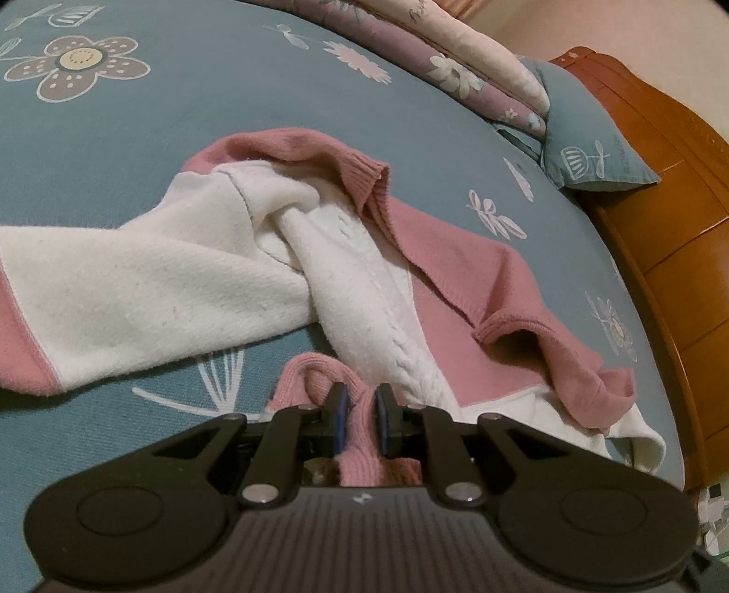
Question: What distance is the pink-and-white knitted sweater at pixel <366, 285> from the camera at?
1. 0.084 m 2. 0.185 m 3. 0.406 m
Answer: 2

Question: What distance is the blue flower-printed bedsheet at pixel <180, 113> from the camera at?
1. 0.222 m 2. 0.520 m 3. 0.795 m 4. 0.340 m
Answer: 1

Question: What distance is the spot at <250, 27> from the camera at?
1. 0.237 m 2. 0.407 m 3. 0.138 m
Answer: 2

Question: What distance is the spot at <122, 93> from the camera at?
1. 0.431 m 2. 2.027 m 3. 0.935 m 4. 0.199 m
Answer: 4

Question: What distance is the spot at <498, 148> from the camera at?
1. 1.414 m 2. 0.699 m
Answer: 2

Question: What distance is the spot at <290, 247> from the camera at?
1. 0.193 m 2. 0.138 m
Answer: 1

